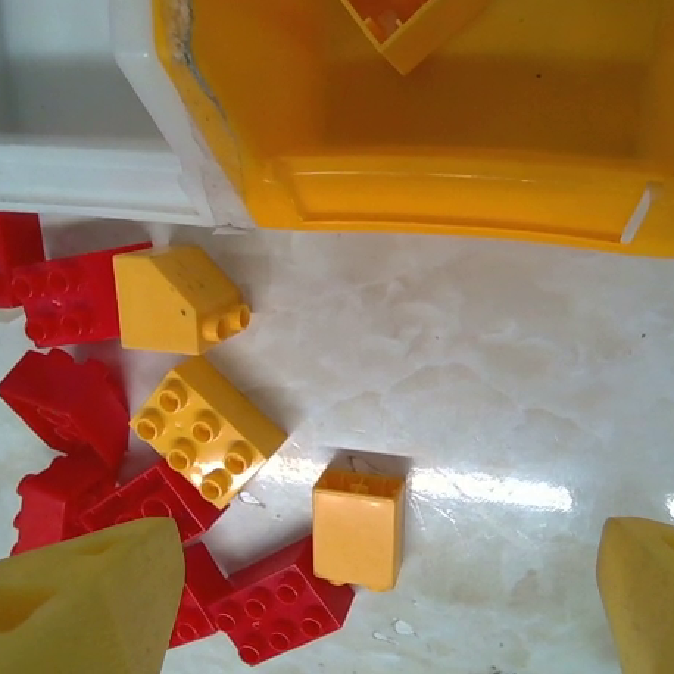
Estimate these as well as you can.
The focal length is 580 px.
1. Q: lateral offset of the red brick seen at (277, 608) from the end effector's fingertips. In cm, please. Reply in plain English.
The lateral shift required before the jaws line up with the red brick seen at (277, 608) is 4.3 centimeters to the left.
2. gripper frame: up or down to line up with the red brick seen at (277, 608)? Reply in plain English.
In the gripper frame, pointing straight at the red brick seen at (277, 608) requires the gripper to move down.
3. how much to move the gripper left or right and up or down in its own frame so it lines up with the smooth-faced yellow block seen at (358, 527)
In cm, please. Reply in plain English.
To line the gripper up with the smooth-faced yellow block seen at (358, 527) in its own frame, it should move 1.1 centimeters to the left and 8.4 centimeters down.
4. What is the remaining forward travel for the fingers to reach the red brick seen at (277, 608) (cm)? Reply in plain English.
Projected onto the approach axis, the distance from the fingertips to the red brick seen at (277, 608) comes to 8.4 centimeters.
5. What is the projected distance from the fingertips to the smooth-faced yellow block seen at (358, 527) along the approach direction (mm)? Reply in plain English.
The approach-axis offset between the TCP and the smooth-faced yellow block seen at (358, 527) is 88 millimeters.
